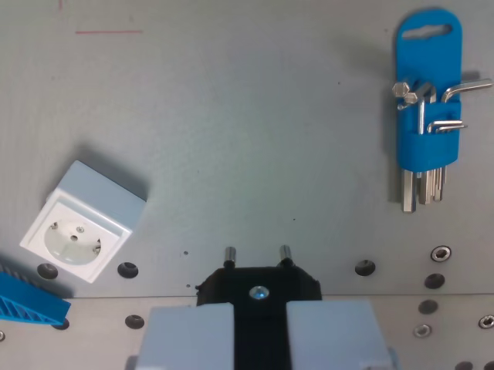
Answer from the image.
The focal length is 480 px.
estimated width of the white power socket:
0.059 m.
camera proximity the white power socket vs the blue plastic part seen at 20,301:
The white power socket.
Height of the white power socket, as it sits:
0.050 m.
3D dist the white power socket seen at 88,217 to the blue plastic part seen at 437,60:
0.262 m.
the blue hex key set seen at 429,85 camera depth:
0.318 m.
